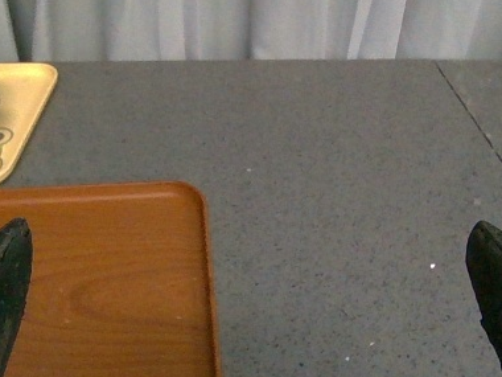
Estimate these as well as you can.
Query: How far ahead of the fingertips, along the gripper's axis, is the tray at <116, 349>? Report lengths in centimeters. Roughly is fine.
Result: 14 centimeters
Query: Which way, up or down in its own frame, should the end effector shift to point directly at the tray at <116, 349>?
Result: Down
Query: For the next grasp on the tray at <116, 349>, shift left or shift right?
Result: Left
